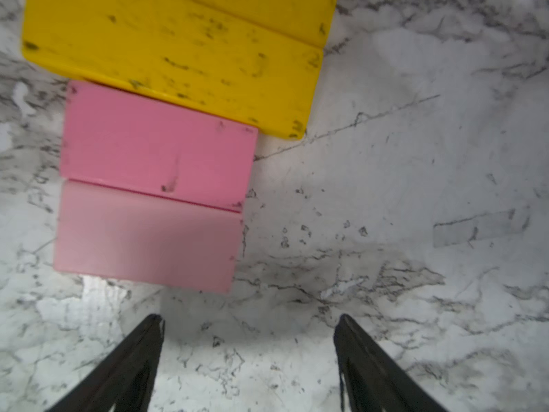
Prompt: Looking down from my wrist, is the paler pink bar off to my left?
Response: Yes

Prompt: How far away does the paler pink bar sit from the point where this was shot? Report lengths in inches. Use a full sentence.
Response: Along the camera's viewing axis, the paler pink bar is 3.1 in out.

